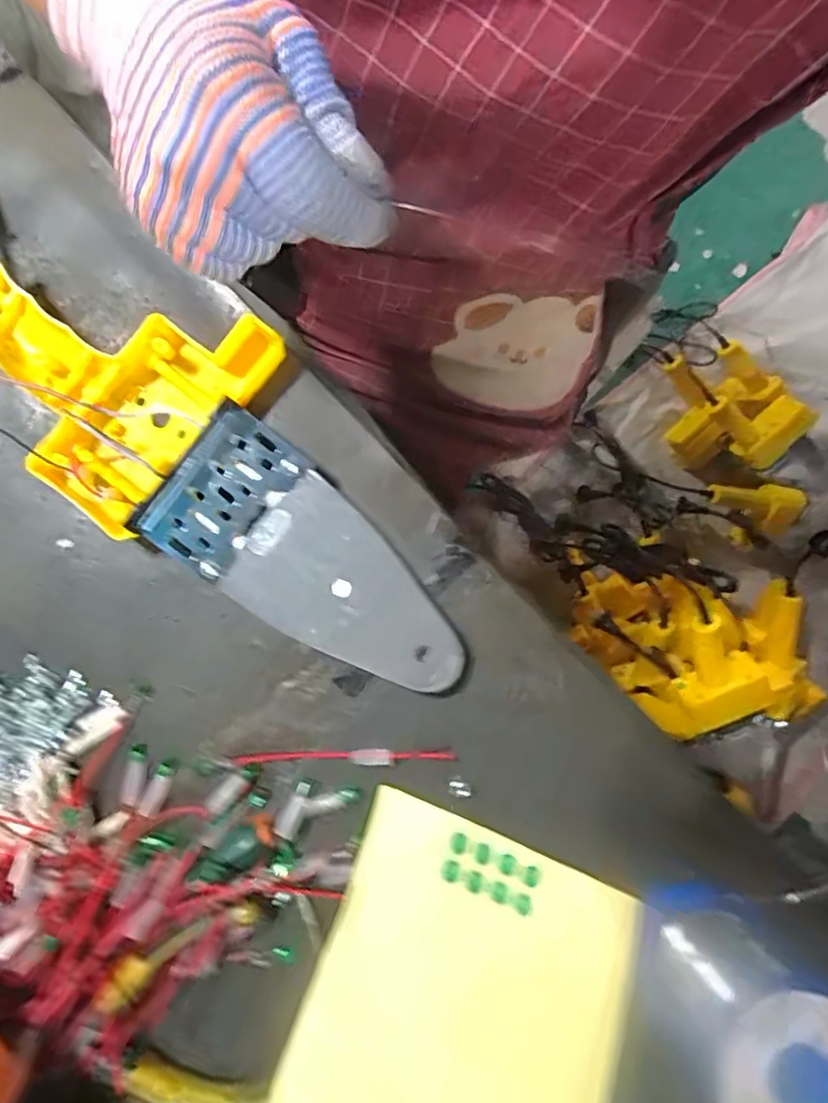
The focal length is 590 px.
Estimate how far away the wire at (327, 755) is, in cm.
28.2
